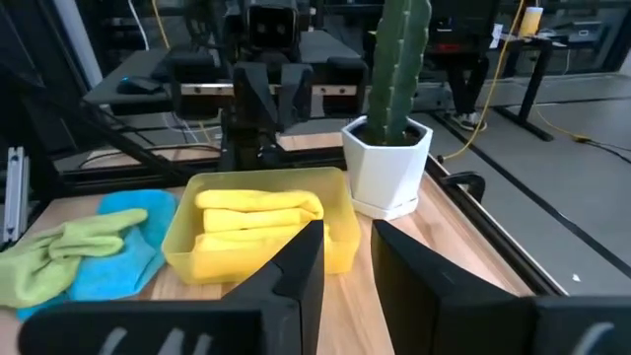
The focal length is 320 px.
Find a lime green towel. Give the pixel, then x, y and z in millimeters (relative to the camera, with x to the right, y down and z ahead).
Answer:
[59, 250], at (-343, 95, 416)

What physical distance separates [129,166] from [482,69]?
2.968 metres

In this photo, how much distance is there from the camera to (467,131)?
292.2cm

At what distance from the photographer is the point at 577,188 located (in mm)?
2157

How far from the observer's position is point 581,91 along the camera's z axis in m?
3.782

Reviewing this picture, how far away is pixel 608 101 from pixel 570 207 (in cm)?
253.7

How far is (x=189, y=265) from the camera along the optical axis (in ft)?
1.348

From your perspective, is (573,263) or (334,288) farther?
(573,263)

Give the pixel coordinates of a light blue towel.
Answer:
(123, 247)

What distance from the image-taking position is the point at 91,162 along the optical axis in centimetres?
69.9

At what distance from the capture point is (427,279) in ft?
0.213

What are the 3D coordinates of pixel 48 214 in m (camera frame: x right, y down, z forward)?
(-0.472, 0.062, 0.549)

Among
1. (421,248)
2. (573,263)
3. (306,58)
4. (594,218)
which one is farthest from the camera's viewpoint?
(594,218)

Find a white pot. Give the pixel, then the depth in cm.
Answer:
(386, 163), 48.9 cm

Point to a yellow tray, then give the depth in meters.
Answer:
(341,202), 0.521 meters

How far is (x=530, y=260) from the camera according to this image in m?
0.451

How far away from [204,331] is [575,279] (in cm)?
199.5

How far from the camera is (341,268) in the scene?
1.464 ft

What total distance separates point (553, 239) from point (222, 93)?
80.72 inches

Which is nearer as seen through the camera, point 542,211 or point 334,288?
point 334,288

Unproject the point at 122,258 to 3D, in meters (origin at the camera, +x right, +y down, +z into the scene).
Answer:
(-0.269, 0.109, 0.431)
